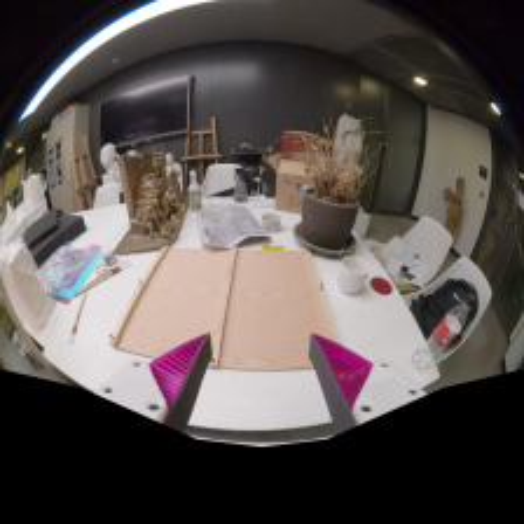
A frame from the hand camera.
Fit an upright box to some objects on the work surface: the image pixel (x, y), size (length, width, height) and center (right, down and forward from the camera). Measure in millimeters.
wooden board: [260, 309], [553, 434, 19], [-102, 91, 561] mm

